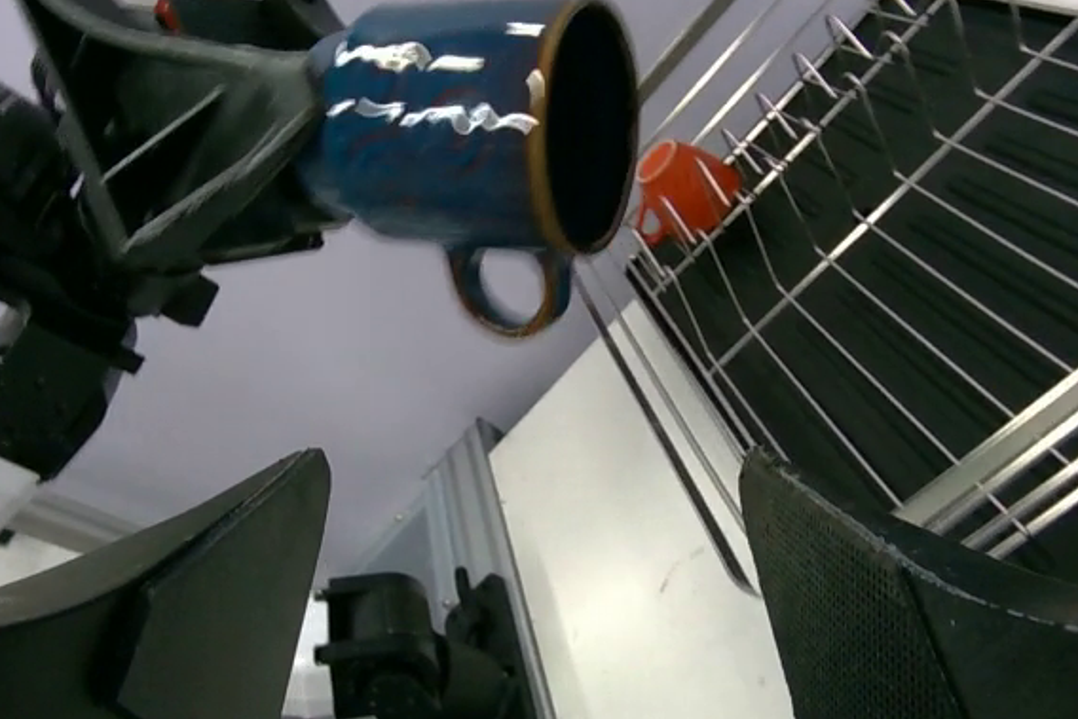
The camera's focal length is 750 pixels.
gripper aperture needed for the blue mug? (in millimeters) 87
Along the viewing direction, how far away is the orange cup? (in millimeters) 525
